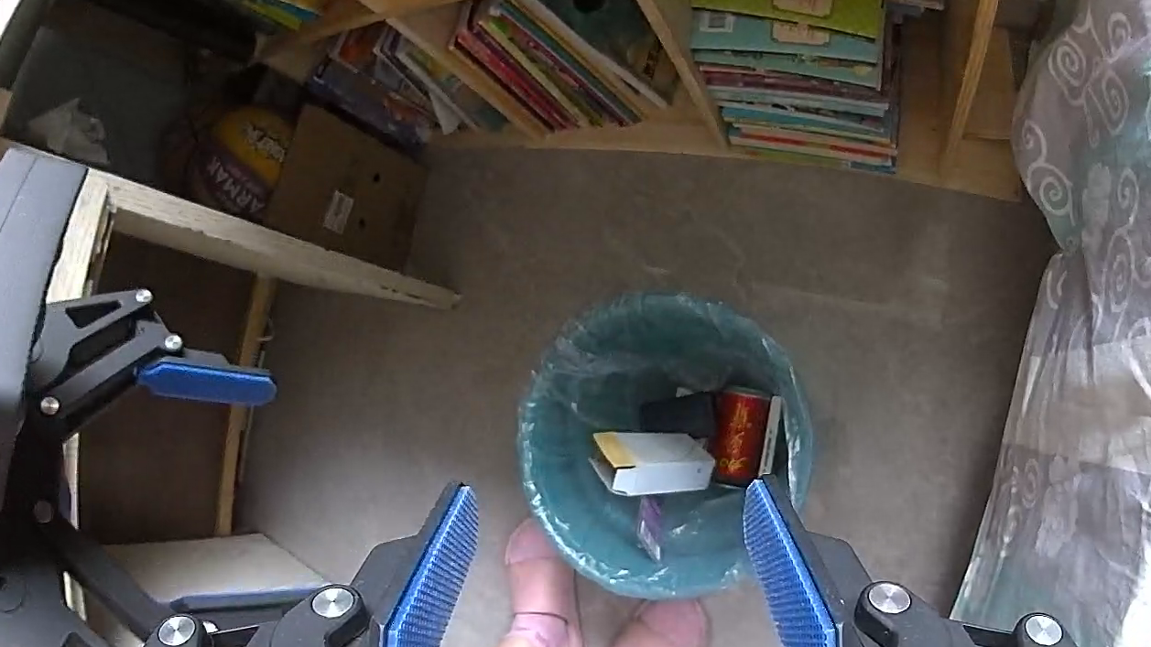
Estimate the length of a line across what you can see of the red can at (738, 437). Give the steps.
Actual span ≈ 10.8 cm
Opposite edges: (732, 485), (745, 388)
Span in the image = √((745 − 732)² + (485 − 388)²) = 98 px
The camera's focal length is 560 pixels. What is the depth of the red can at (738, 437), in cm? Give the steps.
Distance = focal length × actual span / span in the image = 560 × 10.8 / 98 = 61.7 cm
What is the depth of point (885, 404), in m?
0.60
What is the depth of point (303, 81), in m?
0.67
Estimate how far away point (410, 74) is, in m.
0.69
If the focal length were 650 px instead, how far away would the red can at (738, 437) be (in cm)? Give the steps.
Distance = focal length × actual span / span in the image = 650 × 10.8 / 98 = 71.6 cm
